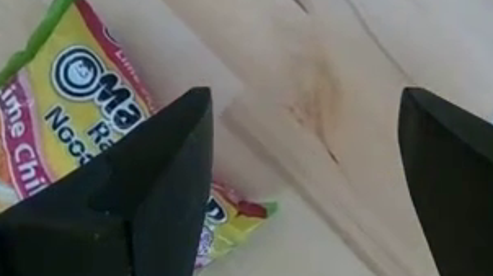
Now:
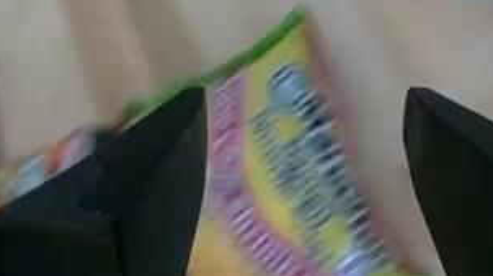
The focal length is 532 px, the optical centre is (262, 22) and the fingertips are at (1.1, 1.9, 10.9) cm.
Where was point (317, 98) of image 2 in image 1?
[110, 75]
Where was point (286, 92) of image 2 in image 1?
[75, 78]
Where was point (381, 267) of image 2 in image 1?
[219, 219]
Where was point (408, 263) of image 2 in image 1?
[245, 206]
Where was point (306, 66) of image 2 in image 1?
[90, 45]
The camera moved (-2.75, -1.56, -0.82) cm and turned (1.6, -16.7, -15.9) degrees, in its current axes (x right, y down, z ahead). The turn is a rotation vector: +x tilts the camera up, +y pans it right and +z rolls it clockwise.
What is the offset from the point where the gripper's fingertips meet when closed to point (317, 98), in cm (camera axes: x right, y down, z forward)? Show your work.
Same point in image 1: (110, 75)
Lens distortion: small
Corrected for the turn = (110, 75) rotated by (-1.6, 16.7, 15.9) degrees = (257, 66)
Parallax in x = 257 - 317 = -60 px
Pixels from centre = 257 - 262 = -5 px
Depth = (focal length · move right - pixels from centre · move ahead) / parallax = (532 · (-2.75) - (-5) · (-0.82)) / (-60) = (-1463 - 4.1) / (-60) = -1467.1 / (-60) = 24.5 cm
Right of the camera = (x - centre x) · depth / focal length = (317 - 262) · 24.5 / 532 = 2.5 cm
Down from the camera = (y - centre y) · depth / focal length = (98 - 22) · 24.5 / 532 = 3.5 cm
From the fingertips = (right, down, depth) - fingertips = (2.5, 3.5, 24.5) - (1.1, 1.9, 10.9) = (1.4, 1.6, 13.6) cm
Would the fingertips close on that exact spot? no
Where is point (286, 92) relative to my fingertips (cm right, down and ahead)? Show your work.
Same point in image 1: (75, 78)
Lens distortion: small
Corrected for the turn = (75, 78) rotated by (-1.6, 16.7, 15.9) degrees = (226, 60)
Parallax in x = 226 - 286 = -60 px
Pixels from centre = 226 - 262 = -36 px
Depth = (focal length · move right - pixels from centre · move ahead) / parallax = (532 · (-2.75) - (-36) · (-0.82)) / (-60) = (-1463 - 29.52) / (-60) = -1492.52 / (-60) = 24.9 cm
Right of the camera = (x - centre x) · depth / focal length = (286 - 262) · 24.9 / 532 = 1.1 cm
Down from the camera = (y - centre y) · depth / focal length = (92 - 22) · 24.9 / 532 = 3.3 cm
From the fingertips = (right, down, depth) - fingertips = (1.1, 3.3, 24.9) - (1.1, 1.9, 10.9) = (0.0, 1.4, 14.0) cm
Would the fingertips close on that exact spot? no
